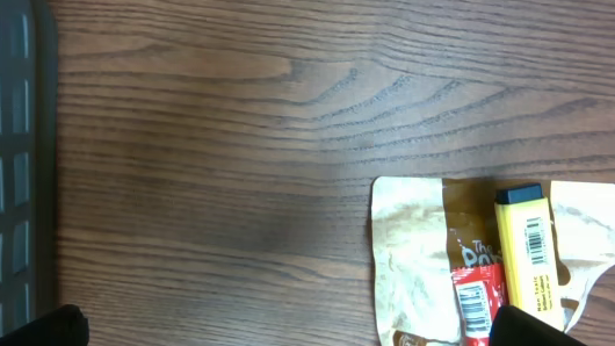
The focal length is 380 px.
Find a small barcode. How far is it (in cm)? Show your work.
Location: (534, 223)
Endpoints: (533, 219), (537, 264)
Apparent size = √((537 - 533)² + (264 - 219)²) = 45 px
Real size ≈ 2.5 cm
Depth = focal length · real size / apparent size = 380 · 2.5 / 45 = 21.1 cm
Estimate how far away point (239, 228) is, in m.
0.248
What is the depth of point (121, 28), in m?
0.227
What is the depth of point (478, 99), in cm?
23.0
